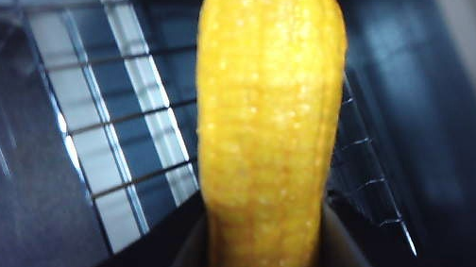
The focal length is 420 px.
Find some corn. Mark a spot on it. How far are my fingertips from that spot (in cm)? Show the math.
Where the fingertips would meet: pixel (266, 195), depth: about 13.4 cm
Corn: pixel (272, 41), depth: about 9.8 cm
Forward = object depth - fingertip depth = 9.8 - 13.4 = -3.6 cm
Right of the fingertips: about 0.2 cm
Down from the fingertips: about -4.2 cm
Total distance = sqrt(forward^2 + right^2 + down^2) = sqrt((-3.6)^2 + 0.2^2 + (-4.2)^2) = 5.5 cm
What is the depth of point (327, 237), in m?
0.110
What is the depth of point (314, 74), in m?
0.100
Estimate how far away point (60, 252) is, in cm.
19.9
